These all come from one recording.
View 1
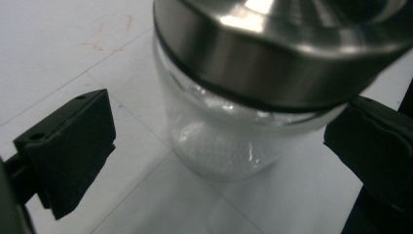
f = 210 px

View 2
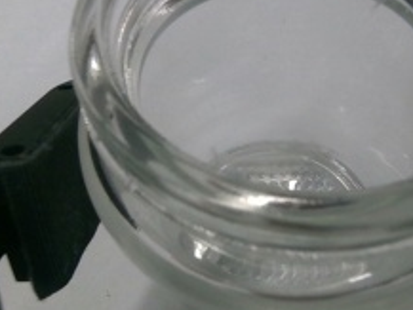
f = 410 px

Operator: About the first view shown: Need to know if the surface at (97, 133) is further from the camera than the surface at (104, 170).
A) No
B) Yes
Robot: A
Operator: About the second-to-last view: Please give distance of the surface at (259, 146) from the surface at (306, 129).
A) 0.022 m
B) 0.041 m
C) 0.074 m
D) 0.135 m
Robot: B
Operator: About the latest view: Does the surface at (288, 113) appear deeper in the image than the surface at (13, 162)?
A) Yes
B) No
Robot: A
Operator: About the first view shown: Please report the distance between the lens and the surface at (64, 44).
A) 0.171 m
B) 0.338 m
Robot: A
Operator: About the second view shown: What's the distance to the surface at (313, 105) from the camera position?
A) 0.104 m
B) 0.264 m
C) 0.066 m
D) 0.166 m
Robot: D
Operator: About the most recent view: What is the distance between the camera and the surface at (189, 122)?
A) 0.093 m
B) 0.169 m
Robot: B
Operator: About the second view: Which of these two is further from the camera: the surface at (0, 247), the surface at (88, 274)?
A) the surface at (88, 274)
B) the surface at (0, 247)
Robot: A
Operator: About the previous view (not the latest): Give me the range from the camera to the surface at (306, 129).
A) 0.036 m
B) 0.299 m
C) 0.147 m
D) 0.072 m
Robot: C
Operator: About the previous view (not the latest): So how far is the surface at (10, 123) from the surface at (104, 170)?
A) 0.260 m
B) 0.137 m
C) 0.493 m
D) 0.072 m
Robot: D
